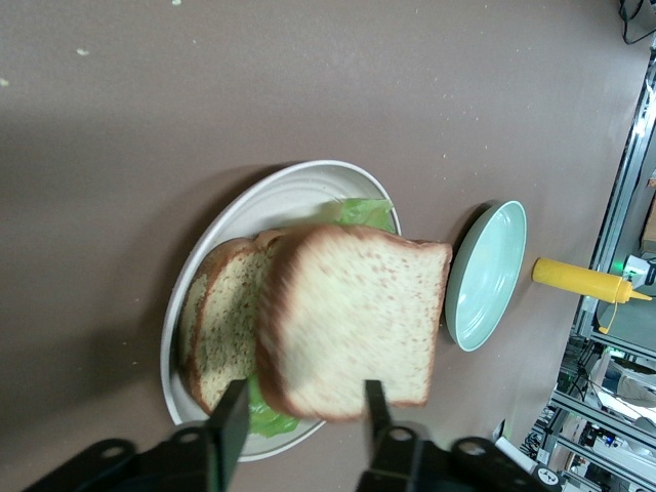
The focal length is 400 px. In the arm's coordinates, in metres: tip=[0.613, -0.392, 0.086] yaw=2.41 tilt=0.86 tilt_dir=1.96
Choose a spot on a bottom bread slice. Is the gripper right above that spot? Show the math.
Bottom bread slice: at (220, 328)
Going straight down, the gripper lands at: (212, 331)
Gap right in the image ≈ 0.005 m
Gap up in the image ≈ -0.001 m
Image right, in the arm's axes = (cos(yaw), sin(yaw)) = (cos(2.41), sin(2.41)) = (-0.744, 0.668)
Image up, in the arm's axes = (-sin(yaw), cos(yaw)) = (-0.668, -0.744)
Move = gap right * image right + gap up * image up = 0.005 * (-0.744, 0.668) + (-0.001) * (-0.668, -0.744) = (-0.003, 0.004) m
Target = tip + move = (0.613, -0.392) + (-0.003, 0.004) = (0.610, -0.388) m
Length of the move = sqrt((-0.003)^2 + 0.004^2) = 0.005 m
Lined up (within 0.02 m)? 0.005 < 0.02, so yes
